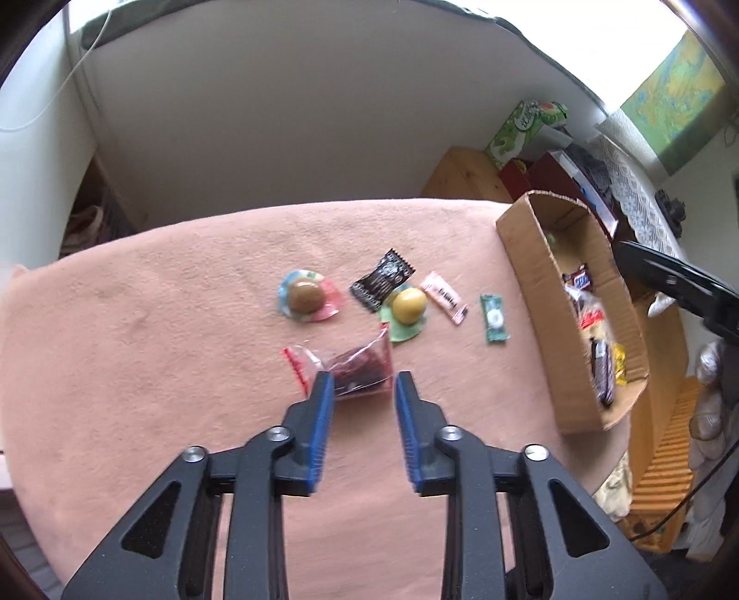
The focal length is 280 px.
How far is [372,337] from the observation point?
22.1cm

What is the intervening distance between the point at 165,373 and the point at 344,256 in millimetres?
174

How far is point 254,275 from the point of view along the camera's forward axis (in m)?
0.212

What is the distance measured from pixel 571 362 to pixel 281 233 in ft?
0.953

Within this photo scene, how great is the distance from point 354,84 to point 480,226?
46.9 cm

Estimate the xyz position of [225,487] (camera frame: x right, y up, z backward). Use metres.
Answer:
(-0.040, -0.052, -0.062)

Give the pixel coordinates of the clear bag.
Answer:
(356, 369)

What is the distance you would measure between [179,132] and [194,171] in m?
0.139

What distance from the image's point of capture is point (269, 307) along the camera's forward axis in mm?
208

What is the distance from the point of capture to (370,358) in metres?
0.176

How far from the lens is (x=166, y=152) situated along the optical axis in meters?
0.471

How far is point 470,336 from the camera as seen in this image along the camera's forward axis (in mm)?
244

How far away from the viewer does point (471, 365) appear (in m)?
0.235

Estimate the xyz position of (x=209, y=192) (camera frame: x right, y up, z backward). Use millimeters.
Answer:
(-431, 320, -662)

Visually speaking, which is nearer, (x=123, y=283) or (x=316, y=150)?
(x=123, y=283)

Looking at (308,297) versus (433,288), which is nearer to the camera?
(308,297)

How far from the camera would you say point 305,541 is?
0.496 feet

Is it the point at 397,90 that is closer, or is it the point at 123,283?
the point at 123,283
